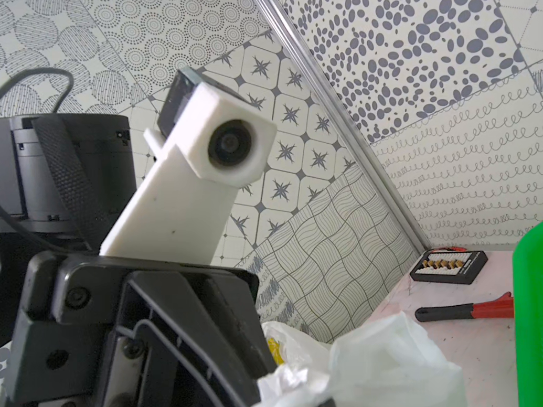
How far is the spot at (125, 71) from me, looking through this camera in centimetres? 68.4 centimetres
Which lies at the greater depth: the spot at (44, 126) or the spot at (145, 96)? the spot at (145, 96)
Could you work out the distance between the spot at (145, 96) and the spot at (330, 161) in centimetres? 39.5 centimetres
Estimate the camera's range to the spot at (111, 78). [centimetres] 67.6 centimetres
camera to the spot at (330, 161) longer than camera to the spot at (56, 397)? yes
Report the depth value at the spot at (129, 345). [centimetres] 13.0 centimetres
